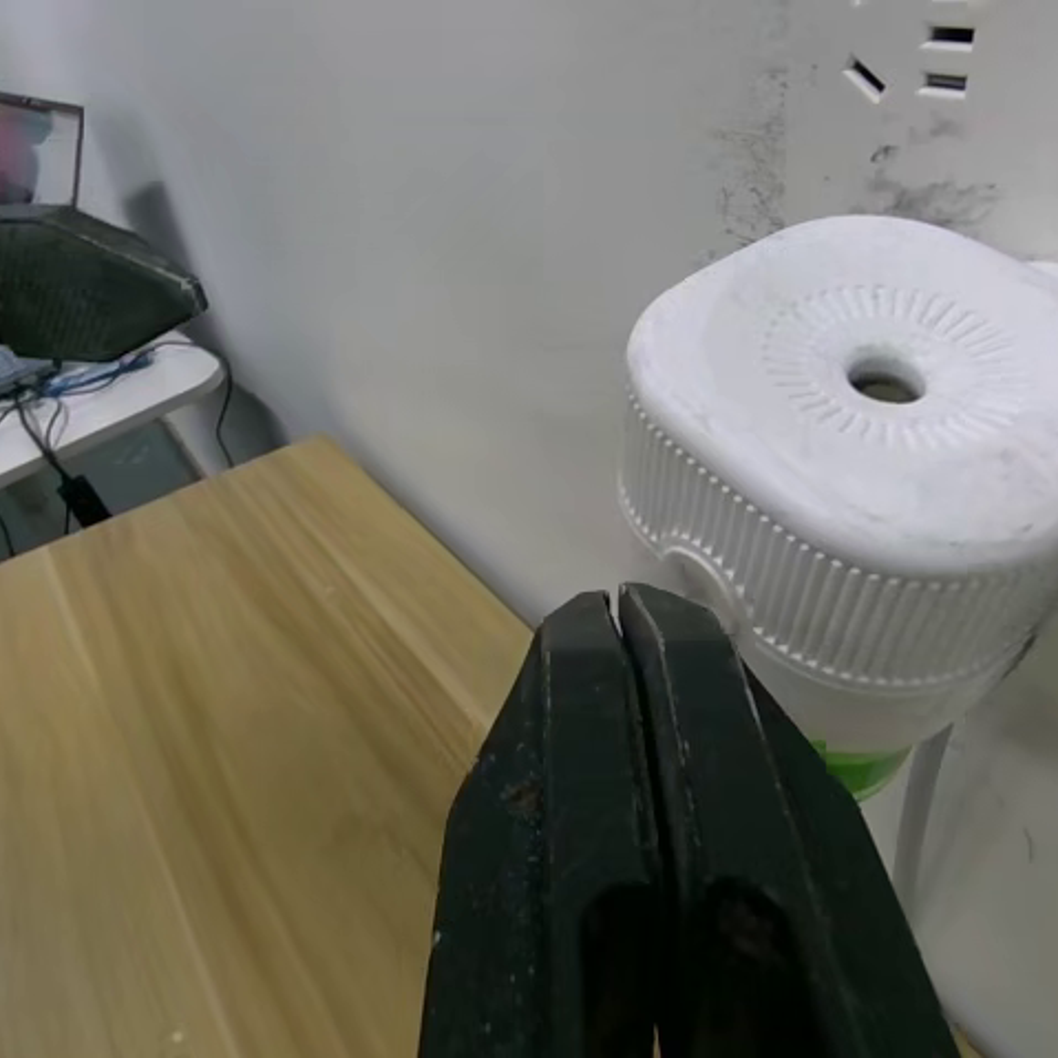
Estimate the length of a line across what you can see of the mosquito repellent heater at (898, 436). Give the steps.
Real span ≈ 6.0 cm
Edges: (741, 249), (1048, 615)
Apparent span = sqrt((1048 - 741)^2 + (615 - 249)^2) = 478 px
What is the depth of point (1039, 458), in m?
0.09
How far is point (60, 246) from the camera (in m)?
0.15
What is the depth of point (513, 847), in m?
0.06
